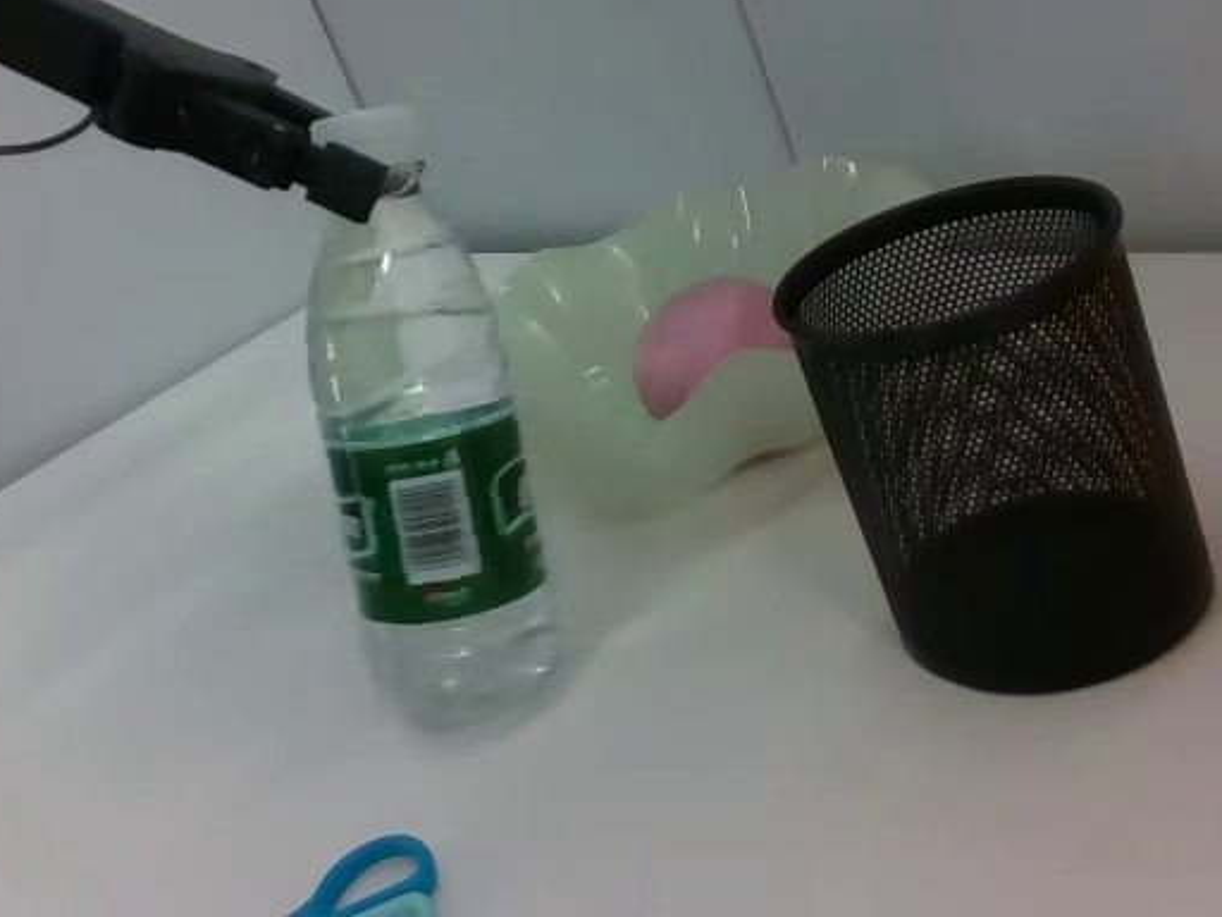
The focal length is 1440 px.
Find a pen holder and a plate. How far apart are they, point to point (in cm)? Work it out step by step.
Pen holder: at (1010, 464), depth: about 33.7 cm
Plate: at (581, 371), depth: about 63.3 cm
Difference across the image: about 8.0 cm
Depth difference = 63.3 - 33.7 = 29.6 cm
Total distance = sqrt(difference across the image^2 + depth difference^2) = sqrt(8.0^2 + 29.6^2) = 30.7 cm
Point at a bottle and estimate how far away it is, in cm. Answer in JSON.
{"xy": [433, 490], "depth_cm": 42.2}
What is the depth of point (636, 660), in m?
0.44
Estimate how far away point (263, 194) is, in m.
0.97
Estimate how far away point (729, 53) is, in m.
0.69
